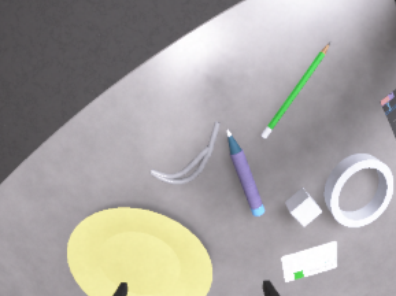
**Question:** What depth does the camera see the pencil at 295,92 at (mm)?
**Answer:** approximately 307 millimetres

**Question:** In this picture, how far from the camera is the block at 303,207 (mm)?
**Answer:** approximately 324 millimetres

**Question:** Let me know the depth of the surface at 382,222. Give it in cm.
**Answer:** approximately 36.4 centimetres

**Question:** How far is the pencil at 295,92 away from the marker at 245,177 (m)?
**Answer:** approximately 0.112 metres

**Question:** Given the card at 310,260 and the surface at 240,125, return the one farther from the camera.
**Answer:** the card at 310,260

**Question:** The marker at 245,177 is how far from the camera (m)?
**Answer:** approximately 0.329 metres

